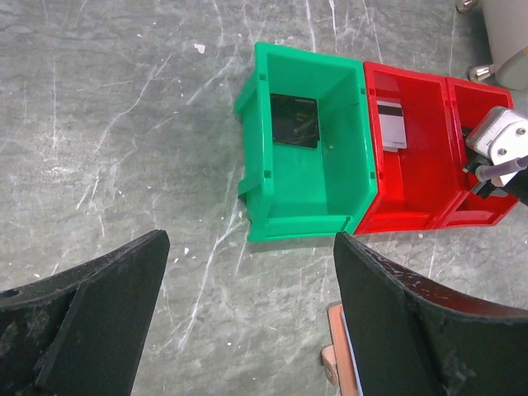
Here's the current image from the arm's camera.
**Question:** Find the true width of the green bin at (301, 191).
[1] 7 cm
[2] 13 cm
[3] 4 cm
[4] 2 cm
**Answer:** [2]

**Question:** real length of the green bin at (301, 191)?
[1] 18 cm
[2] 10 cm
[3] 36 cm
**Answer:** [1]

